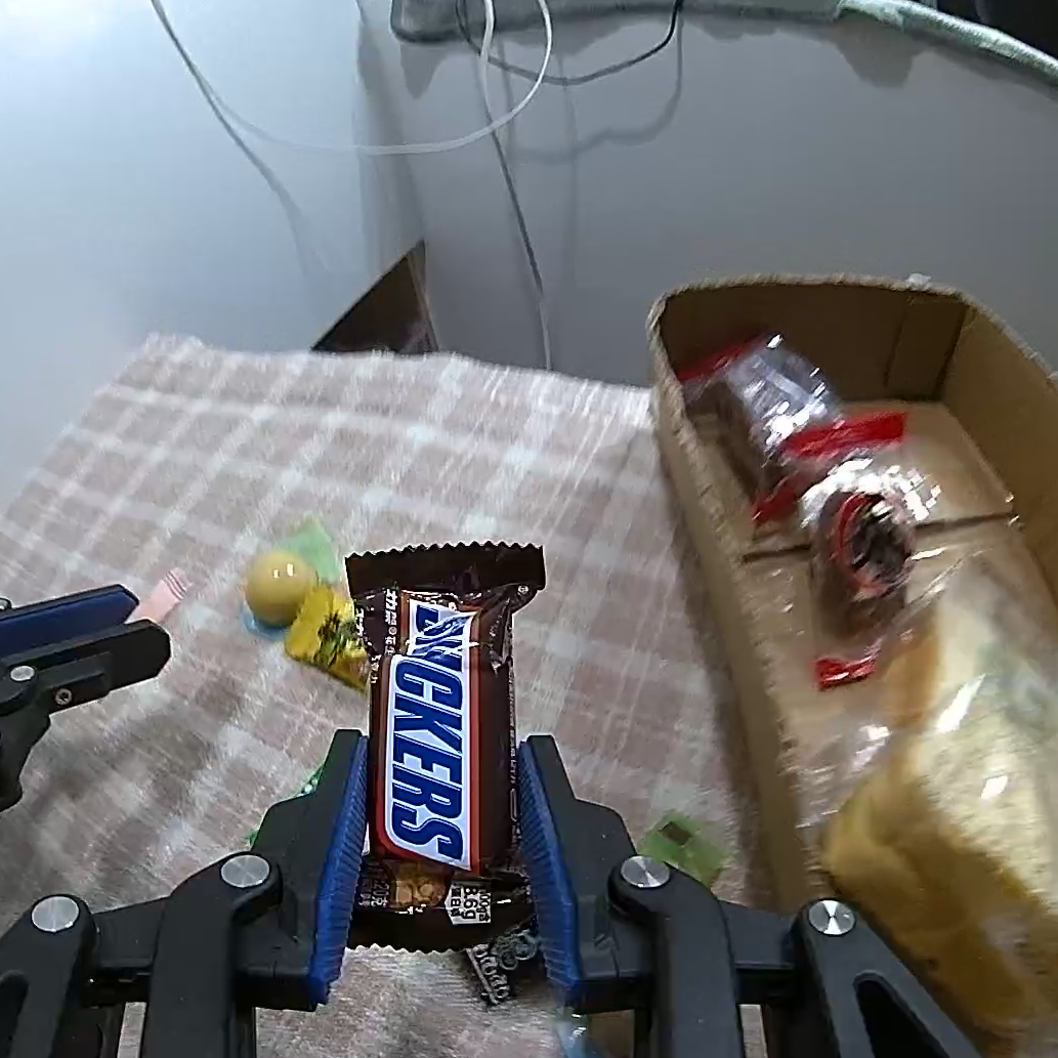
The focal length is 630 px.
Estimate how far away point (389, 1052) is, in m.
0.14
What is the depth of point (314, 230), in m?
0.51
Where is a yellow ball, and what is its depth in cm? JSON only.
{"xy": [281, 580], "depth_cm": 22.4}
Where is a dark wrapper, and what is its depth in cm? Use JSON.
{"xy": [440, 881], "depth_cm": 10.2}
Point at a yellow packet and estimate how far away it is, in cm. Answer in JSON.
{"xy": [327, 640], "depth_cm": 21.2}
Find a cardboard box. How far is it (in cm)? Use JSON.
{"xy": [941, 363], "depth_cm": 20.2}
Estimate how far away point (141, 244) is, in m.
0.36
